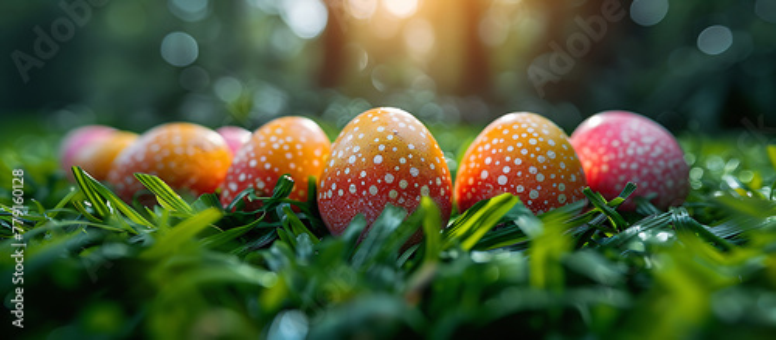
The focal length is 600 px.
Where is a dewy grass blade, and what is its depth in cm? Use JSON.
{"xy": [107, 196], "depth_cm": 22.0}
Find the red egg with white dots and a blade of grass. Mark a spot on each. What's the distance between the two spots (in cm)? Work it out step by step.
Red egg with white dots: at (382, 170), depth: about 21.2 cm
Blade of grass: at (165, 194), depth: about 22.2 cm
Offset in the image plane: about 8.1 cm
Depth offset = 22.2 - 21.2 = 1.0 cm
Distance = sqrt(offset in the image plane^2 + depth offset^2) = sqrt(8.1^2 + 1.0^2) = 8.2 cm
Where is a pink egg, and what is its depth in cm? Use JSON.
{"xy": [632, 159], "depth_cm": 25.7}
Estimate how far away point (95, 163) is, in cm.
33.2
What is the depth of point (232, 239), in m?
0.206
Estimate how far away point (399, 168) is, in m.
0.212
